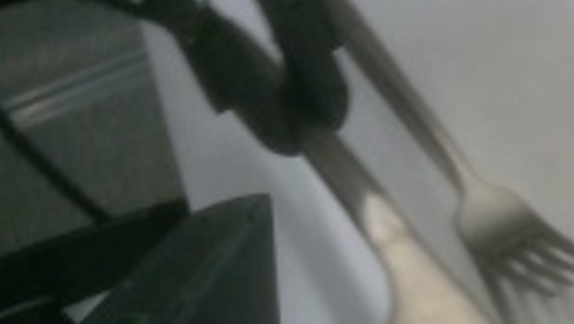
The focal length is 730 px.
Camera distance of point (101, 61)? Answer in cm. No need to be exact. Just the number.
146
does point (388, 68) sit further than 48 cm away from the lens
No
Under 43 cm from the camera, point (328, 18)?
Yes
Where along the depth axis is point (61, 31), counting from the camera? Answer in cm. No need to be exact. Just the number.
155
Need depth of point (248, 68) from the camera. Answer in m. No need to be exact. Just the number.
0.19
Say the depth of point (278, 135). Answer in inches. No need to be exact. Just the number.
8
